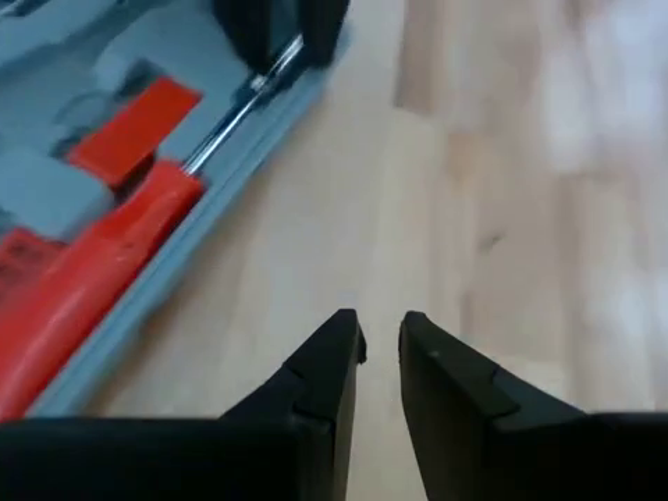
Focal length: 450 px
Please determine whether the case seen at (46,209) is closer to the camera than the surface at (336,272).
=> yes
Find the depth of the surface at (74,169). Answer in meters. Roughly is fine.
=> about 0.14 meters
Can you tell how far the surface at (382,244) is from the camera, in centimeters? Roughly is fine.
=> about 19 centimeters
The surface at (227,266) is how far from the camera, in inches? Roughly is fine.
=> about 7 inches
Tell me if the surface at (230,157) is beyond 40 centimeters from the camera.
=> no
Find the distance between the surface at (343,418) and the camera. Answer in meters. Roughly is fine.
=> about 0.06 meters
